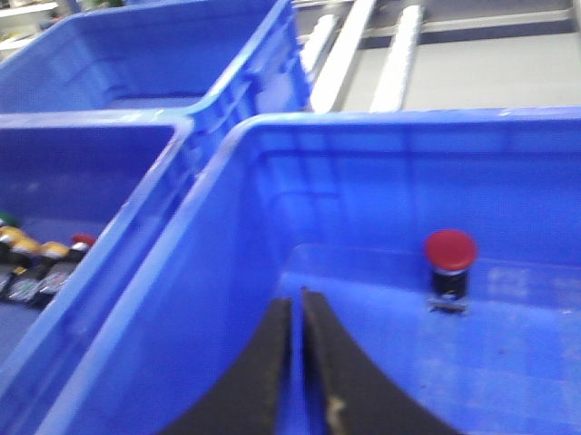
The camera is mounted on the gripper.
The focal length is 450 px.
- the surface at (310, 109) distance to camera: 671 millimetres.
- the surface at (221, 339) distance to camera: 355 millimetres.
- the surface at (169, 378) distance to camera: 296 millimetres.
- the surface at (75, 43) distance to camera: 781 millimetres.
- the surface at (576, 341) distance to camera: 350 millimetres.
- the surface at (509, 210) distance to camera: 367 millimetres.
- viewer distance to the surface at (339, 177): 396 millimetres.
